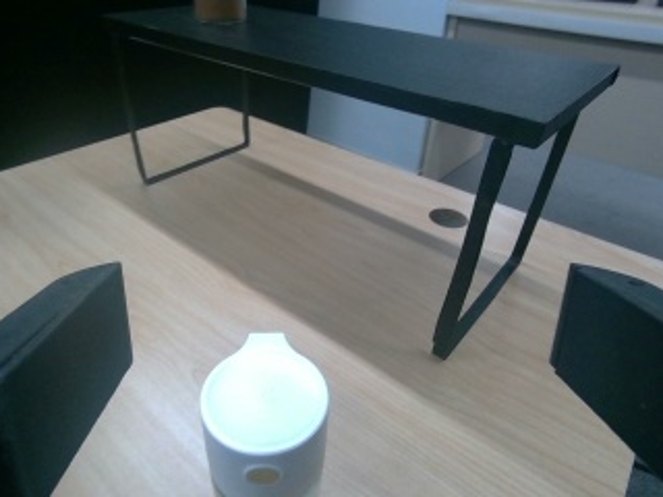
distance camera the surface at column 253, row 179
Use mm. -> 807 mm
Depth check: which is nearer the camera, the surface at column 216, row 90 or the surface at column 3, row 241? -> the surface at column 3, row 241
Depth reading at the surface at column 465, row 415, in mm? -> 430 mm
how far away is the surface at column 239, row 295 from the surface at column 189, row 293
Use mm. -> 61 mm
